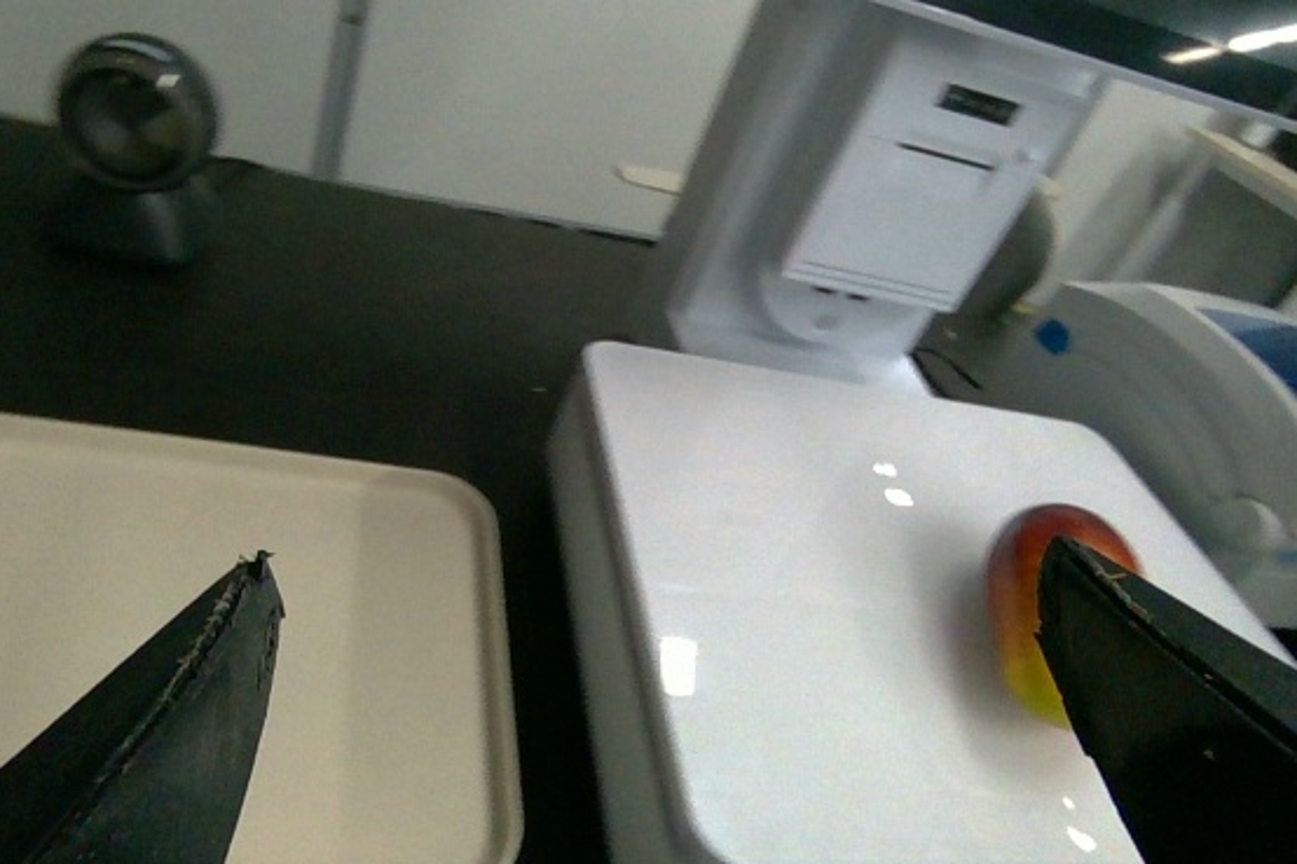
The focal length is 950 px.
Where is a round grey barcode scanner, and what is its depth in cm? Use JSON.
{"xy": [139, 120], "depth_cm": 55.0}
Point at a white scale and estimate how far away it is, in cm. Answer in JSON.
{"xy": [836, 783], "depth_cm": 33.3}
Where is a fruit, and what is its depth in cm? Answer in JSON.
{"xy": [1012, 570], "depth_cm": 39.6}
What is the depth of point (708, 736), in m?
0.332
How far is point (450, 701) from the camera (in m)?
0.408
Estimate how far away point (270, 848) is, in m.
0.340
